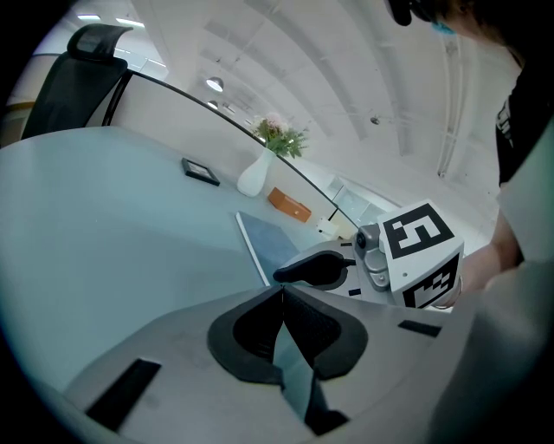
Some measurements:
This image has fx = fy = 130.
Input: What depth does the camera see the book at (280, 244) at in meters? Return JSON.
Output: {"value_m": 0.29}
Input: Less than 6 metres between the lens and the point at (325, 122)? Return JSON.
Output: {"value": true}
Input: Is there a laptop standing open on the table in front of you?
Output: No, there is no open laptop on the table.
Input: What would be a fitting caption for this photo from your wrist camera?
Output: A gripper reaches over a pale table in a bright white room with a vase of flowers.
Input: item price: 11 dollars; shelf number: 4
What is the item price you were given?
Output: The item price is 11 dollars.
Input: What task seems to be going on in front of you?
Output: Someone seems to be using hand-held grippers to handle items on a table, such as the flat blue book-like object.
